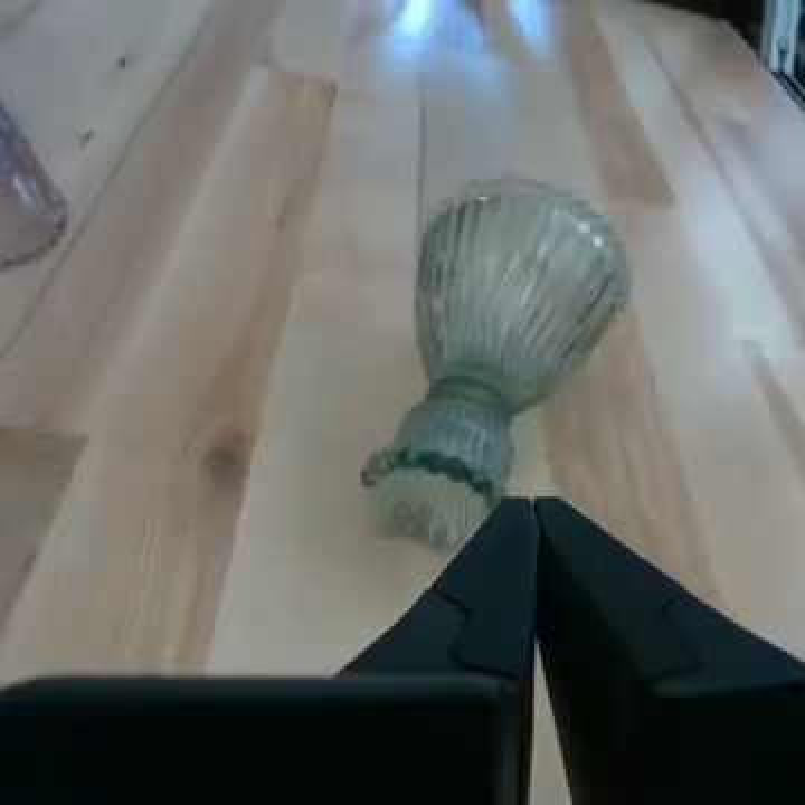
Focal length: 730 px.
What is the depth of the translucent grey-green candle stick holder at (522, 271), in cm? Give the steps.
Actual size ≈ 10.8 cm
Edge pixels: (373, 504), (569, 196)
Apparent size = √((569 − 373)² + (504 − 196)²) = 365 px
Distance from the camera = focal length × actual size ÷ apparent size = 730 × 10.8 ÷ 365 = 21.6 cm
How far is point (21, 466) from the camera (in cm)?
19.5
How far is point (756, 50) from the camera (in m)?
0.633
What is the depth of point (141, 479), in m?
0.201
